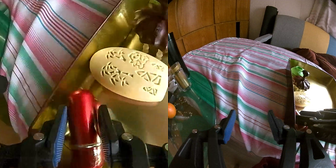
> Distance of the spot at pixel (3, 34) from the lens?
Roughly 26 cm
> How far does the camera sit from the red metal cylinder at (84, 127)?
Roughly 12 cm
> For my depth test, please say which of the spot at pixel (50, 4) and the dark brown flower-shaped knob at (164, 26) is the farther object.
The spot at pixel (50, 4)
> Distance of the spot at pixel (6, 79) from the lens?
Roughly 12 cm
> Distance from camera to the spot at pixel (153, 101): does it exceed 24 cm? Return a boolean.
False
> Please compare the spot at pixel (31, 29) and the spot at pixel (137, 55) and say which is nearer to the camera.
The spot at pixel (137, 55)
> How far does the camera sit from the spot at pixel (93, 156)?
Roughly 11 cm
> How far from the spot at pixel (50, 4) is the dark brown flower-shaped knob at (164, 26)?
Roughly 20 cm
